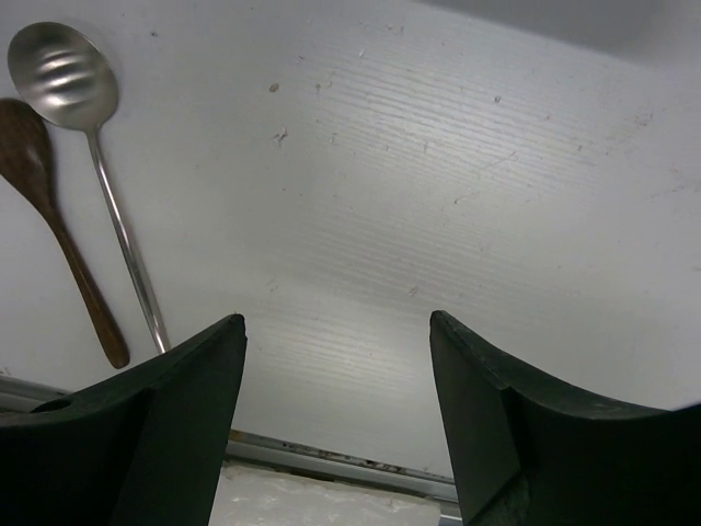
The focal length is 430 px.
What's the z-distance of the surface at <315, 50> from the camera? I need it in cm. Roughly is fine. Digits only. 24
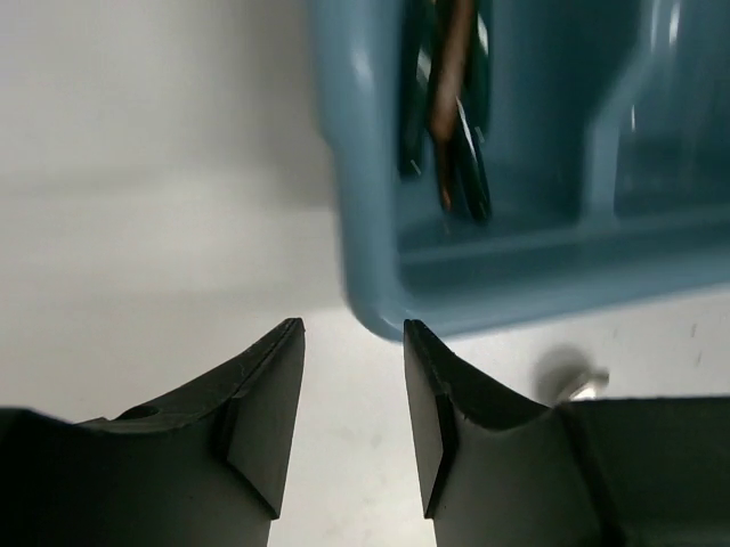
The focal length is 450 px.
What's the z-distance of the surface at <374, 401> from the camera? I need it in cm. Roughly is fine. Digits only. 29
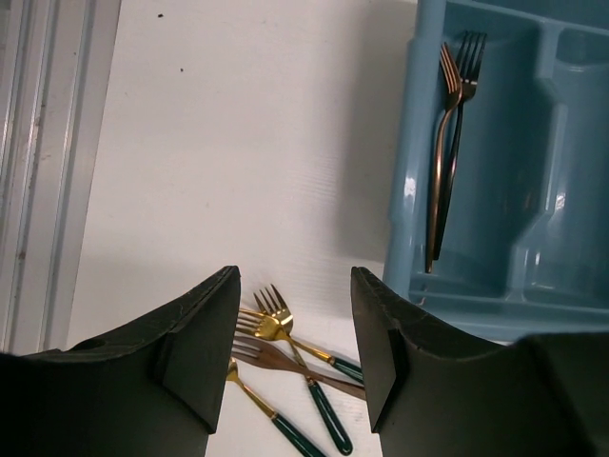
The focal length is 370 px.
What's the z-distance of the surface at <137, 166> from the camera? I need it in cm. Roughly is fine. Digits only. 33
